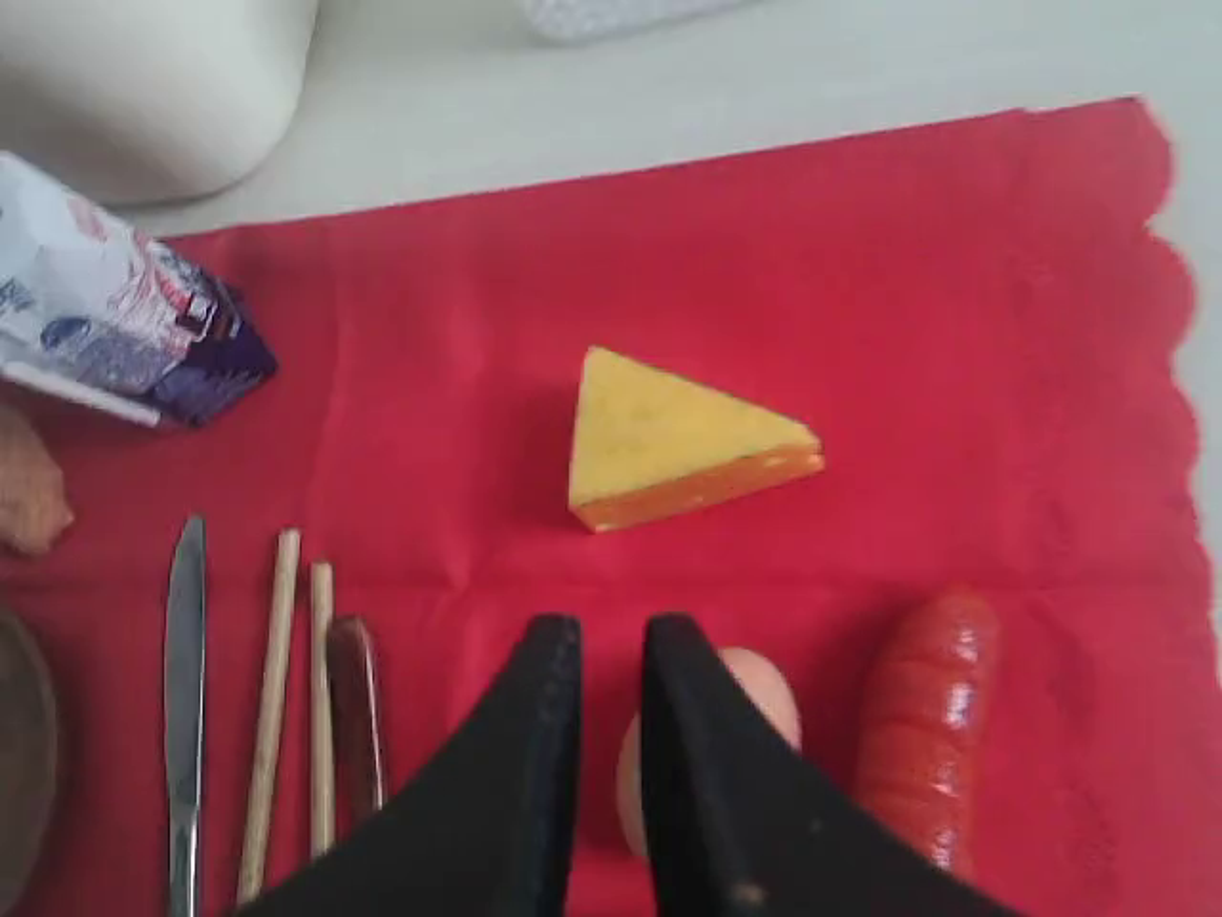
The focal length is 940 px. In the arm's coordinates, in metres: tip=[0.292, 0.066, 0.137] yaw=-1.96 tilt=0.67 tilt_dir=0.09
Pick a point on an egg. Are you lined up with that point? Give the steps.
Egg: at (776, 690)
Where the gripper would land, going straight down: (791, 665)
Offset right in the image ≈ -0.001 m
Offset up in the image ≈ -0.006 m
Image right, in the arm's axes = (cos(yaw), sin(yaw)) = (cos(-1.96), sin(-1.96)) = (-0.379, -0.925)
Image up, in the arm's axes = (-sin(yaw), cos(yaw)) = (0.925, -0.379)
Move = offset right * image right + offset up * image up = -0.001 * (-0.379, -0.925) + (-0.006) * (0.925, -0.379) = (-0.005, 0.003) m
Target = tip + move = (0.292, 0.066) + (-0.005, 0.003) = (0.287, 0.069) m
Length of the move = sqrt((-0.005)^2 + 0.003^2) = 0.006 m
Lined up (within 0.02 m)? 0.006 < 0.02, so yes
